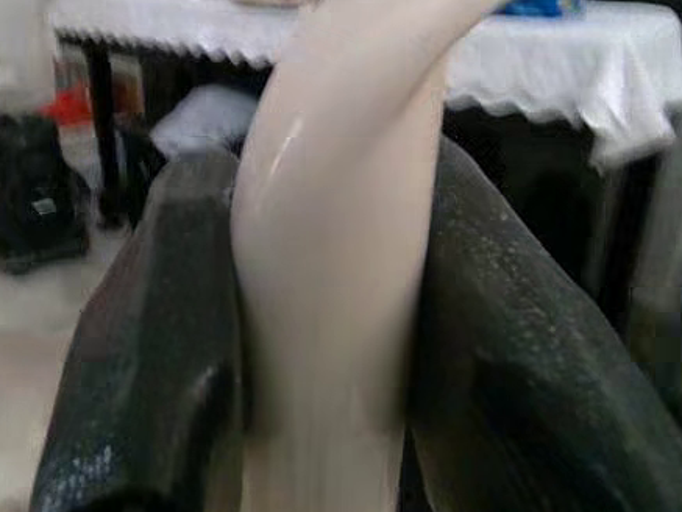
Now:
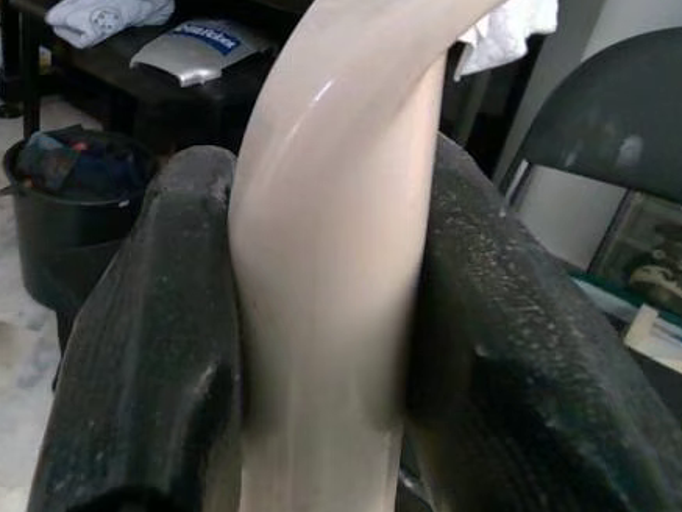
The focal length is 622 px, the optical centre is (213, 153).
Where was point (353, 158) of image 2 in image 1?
moved
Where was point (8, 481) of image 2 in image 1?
out of view
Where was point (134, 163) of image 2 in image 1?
hidden
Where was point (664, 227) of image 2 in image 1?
out of view
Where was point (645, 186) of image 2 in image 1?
out of view
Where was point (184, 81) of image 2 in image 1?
hidden
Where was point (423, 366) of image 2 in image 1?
on the gripper
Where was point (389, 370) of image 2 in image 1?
on the gripper
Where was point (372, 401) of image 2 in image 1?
on the gripper
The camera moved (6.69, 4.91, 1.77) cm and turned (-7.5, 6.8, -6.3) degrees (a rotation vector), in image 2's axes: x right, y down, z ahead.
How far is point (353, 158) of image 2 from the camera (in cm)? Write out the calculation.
Same point in image 1: it moved, so can't triangulate
Estimated depth: about 5.8 cm
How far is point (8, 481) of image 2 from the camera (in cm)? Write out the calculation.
Same point in image 1: out of view, so can't triangulate
Estimated depth: about 84.5 cm
